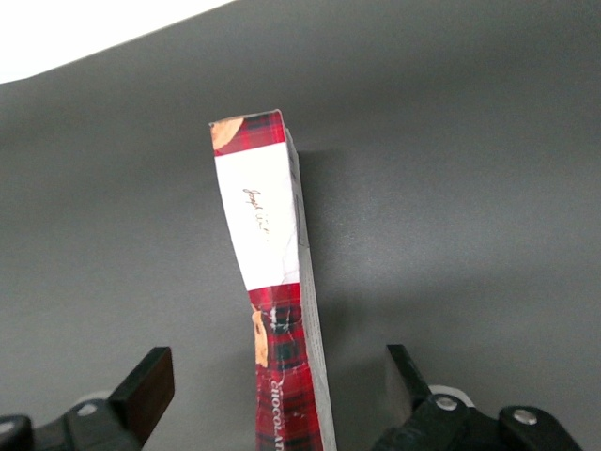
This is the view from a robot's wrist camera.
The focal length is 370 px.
What's the length of the vector from the point at <162, 399> to the red cookie box at <272, 311>? No need to be exact. Write numbers in words.
Six centimetres
In the actual world, the point at <538, 185> is how far from the point at <494, 88>? No need to be exact. Write numbers in words.
Eight centimetres
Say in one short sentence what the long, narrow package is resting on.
The package is resting on a plain grey surface.
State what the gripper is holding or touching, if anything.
Nothing
Is the red cookie box at <272, 311> less than 10 centimetres away from where the picture was taken? Return a boolean.
False
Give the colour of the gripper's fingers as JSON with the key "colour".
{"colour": "black"}
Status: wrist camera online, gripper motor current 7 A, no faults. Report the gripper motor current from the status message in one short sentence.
The gripper motor current is 7 A.
